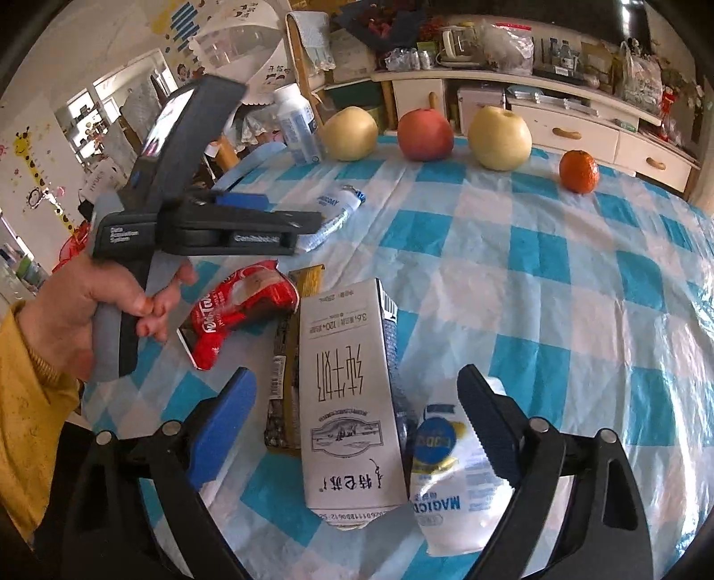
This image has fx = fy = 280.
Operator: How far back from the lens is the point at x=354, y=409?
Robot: 12.8 centimetres.
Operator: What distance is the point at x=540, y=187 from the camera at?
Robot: 23.9 centimetres.
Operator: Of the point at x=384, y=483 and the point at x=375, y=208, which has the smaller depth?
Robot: The point at x=384, y=483.
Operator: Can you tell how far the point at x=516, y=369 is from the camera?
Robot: 14.4 centimetres.
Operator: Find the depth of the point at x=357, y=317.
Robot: 15.7 centimetres.
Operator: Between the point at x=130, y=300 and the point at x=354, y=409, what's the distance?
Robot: 14.6 centimetres.
